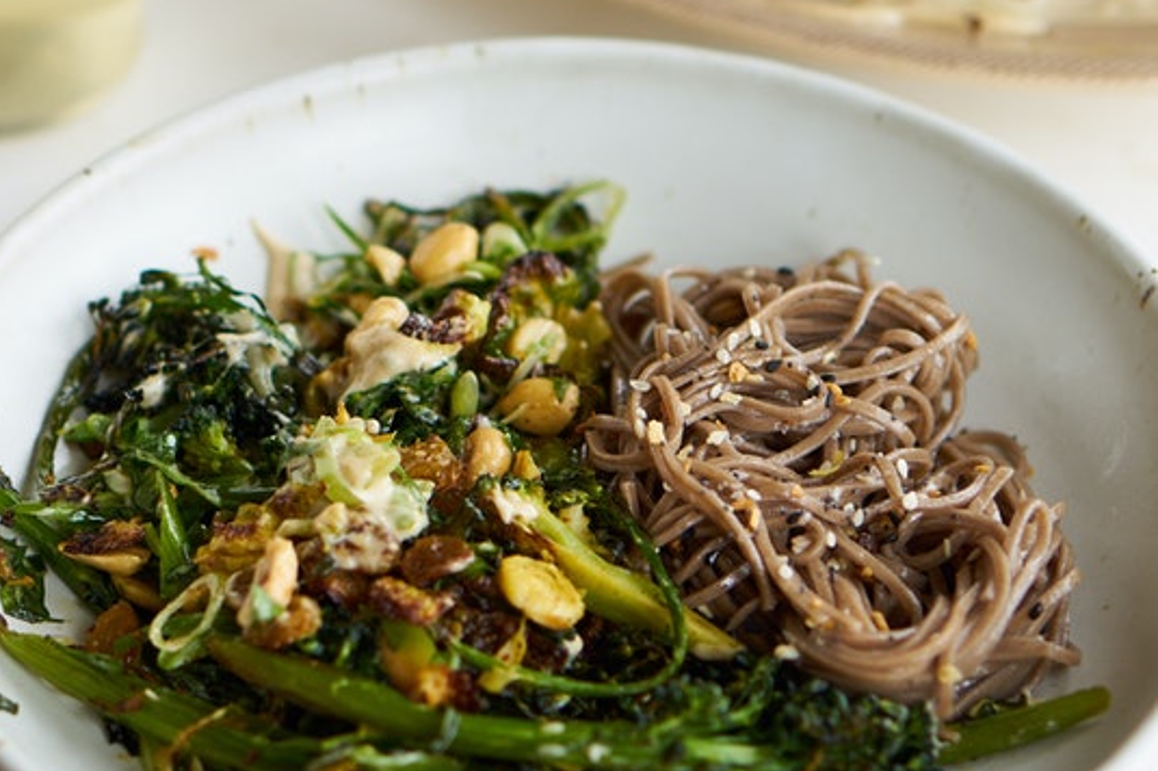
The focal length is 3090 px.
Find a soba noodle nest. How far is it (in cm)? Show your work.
Pixel: (832, 479)
Endpoints: (611, 276), (1044, 670)
Size in pixels = √((1044 − 611)² + (670 − 276)²) = 585 px
Physical size ≈ 12.5 cm
Depth = focal length × physical size ÷ size in pixels = 3090 × 12.5 ÷ 585 = 66.0 cm
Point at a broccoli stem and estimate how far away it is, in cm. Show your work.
Pixel: (490, 726)
Endpoints: (208, 652), (793, 765)
Size in pixels = √((793 − 208)² + (765 − 652)²) = 596 px
Physical size ≈ 11.5 cm
Depth = focal length × physical size ÷ size in pixels = 3090 × 11.5 ÷ 596 = 59.6 cm
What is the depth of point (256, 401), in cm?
66.6
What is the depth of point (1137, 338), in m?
0.681
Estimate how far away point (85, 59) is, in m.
0.789
